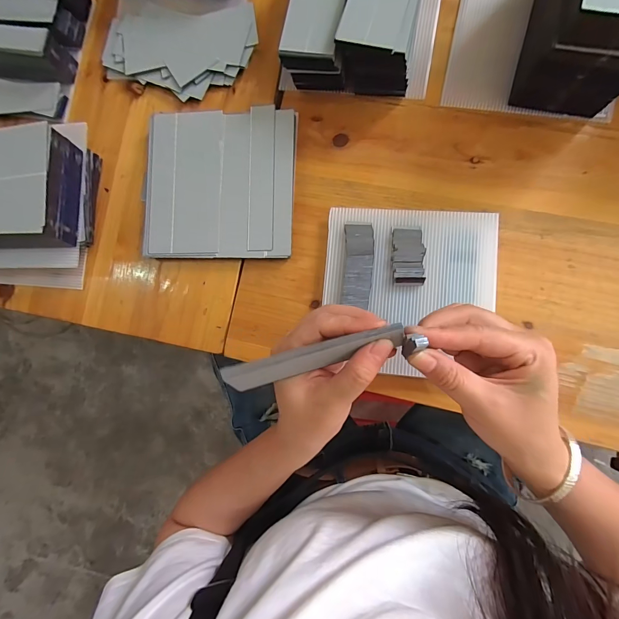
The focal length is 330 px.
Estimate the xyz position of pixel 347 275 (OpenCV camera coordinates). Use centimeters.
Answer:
(3.7, -3.3, 32.2)

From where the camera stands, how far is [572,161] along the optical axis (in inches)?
12.76

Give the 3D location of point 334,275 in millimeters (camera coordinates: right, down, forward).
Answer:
(24, -33, 326)

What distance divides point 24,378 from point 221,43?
150.4 centimetres

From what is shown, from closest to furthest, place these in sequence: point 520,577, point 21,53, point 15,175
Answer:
point 520,577 → point 21,53 → point 15,175

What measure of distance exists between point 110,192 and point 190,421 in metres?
0.976

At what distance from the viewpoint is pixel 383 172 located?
1.132ft

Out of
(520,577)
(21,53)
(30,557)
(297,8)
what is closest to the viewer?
(520,577)

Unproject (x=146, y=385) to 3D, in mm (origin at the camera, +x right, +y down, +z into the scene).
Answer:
(-593, 277, 1205)

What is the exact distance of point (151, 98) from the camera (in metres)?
0.383

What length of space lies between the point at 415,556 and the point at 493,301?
222 millimetres

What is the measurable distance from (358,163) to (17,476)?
1.734m

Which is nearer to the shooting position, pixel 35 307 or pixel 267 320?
pixel 267 320

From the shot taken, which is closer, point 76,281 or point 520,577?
point 520,577

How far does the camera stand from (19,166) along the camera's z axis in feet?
1.526

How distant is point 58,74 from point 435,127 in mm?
422

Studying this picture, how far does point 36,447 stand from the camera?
1264 mm

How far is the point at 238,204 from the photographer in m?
0.348

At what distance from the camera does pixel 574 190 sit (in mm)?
323

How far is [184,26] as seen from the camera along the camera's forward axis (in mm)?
365

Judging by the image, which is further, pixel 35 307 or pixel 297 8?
pixel 35 307

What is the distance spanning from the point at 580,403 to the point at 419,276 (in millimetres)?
189

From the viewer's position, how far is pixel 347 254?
0.326m
